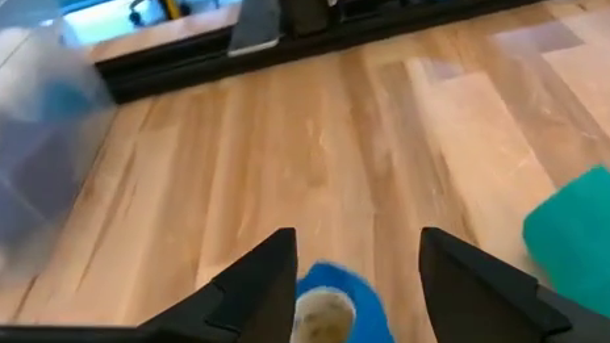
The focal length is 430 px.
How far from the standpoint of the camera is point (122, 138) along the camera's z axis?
0.409 metres

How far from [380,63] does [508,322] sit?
0.348 meters

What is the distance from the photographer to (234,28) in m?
0.458

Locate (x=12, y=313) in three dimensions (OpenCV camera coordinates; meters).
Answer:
(-0.200, 0.097, 0.289)

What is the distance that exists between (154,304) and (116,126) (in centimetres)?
22.9

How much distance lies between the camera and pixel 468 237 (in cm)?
23.7

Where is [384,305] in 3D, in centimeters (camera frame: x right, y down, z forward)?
(4.2, 7.0, 22.1)

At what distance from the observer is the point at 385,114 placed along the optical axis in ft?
1.094

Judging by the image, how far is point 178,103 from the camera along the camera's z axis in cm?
43.2

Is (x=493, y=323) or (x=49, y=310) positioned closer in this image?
(x=493, y=323)

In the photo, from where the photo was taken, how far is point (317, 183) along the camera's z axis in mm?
299

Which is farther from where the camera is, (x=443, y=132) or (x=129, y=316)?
(x=443, y=132)

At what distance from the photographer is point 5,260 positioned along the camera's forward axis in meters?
0.297

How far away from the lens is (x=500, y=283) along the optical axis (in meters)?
0.071

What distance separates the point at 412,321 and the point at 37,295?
0.837 ft

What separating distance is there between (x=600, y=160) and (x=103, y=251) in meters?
0.334

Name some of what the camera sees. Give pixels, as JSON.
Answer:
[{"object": "bandage", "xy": [331, 329]}]

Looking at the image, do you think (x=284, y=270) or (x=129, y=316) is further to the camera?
(x=129, y=316)
